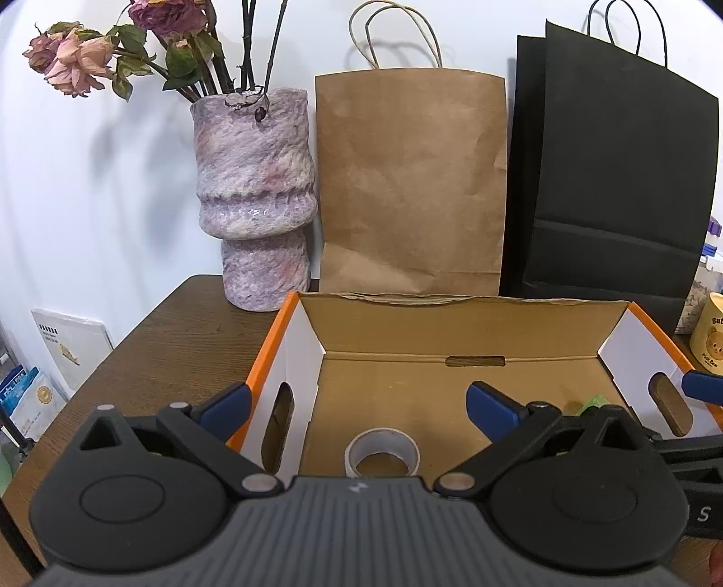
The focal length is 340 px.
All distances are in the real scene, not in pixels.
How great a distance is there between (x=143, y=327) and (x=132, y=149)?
11.78 inches

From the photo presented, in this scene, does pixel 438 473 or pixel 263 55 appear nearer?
pixel 438 473

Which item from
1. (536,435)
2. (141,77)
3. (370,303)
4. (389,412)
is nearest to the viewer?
(536,435)

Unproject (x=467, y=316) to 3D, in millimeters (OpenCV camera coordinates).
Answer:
(92, 13, 279)

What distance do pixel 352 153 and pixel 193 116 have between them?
0.574 feet

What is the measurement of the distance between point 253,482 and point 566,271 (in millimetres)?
339

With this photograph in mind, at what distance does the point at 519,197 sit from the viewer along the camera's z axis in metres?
0.31

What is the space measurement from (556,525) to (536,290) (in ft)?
1.02

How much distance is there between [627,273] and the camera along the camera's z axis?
0.924 feet

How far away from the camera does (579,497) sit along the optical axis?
46 mm

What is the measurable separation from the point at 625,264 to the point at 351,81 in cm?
35.2

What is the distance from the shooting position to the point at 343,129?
32.7cm

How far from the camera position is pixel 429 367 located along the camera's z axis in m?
0.30

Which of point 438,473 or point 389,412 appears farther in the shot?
point 389,412

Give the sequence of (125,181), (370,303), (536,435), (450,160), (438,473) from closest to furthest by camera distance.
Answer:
(536,435) < (438,473) < (370,303) < (450,160) < (125,181)

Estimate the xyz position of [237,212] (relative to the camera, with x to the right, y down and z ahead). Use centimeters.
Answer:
(-11.9, -8.7, 30.6)

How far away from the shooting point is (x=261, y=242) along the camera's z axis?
34.2 cm

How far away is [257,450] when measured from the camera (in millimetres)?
163

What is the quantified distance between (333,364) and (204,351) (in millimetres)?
136

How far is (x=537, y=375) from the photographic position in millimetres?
282

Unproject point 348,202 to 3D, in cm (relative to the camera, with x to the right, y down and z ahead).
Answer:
(-1.3, -10.9, 35.9)

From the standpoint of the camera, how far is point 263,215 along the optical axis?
12.22 inches

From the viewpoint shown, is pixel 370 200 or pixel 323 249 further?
pixel 323 249
